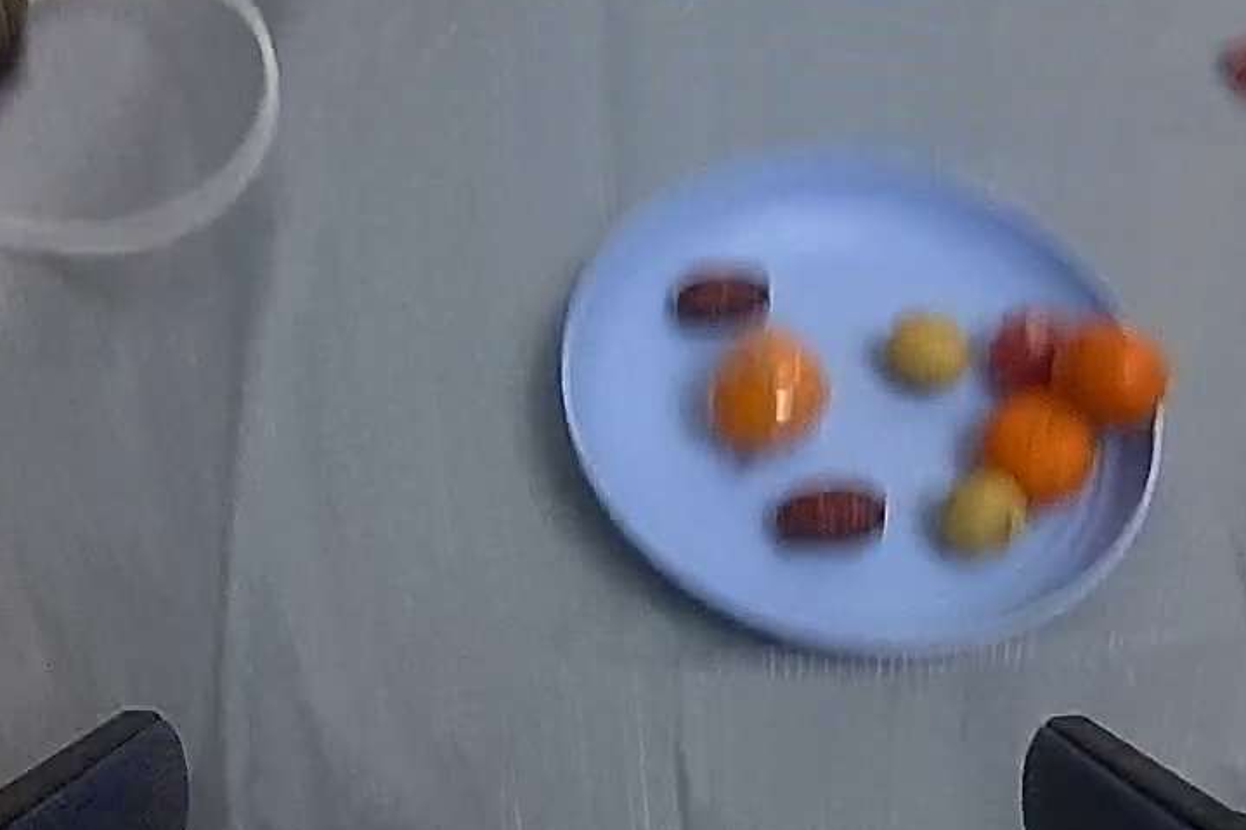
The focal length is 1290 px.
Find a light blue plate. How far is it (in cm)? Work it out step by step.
Position in the image: (848, 239)
Opposite edges: (574, 293), (1139, 519)
Span in the image = √((1139 − 574)² + (519 − 293)²) = 609 px
Real span ≈ 20.0 cm
Distance = focal length × real span ÷ span in the image = 1290 × 20.0 ÷ 609 = 42.4 cm
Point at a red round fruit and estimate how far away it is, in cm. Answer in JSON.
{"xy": [1021, 349], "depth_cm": 41.4}
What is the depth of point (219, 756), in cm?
35.0
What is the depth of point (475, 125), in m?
0.518
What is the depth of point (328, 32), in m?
0.549
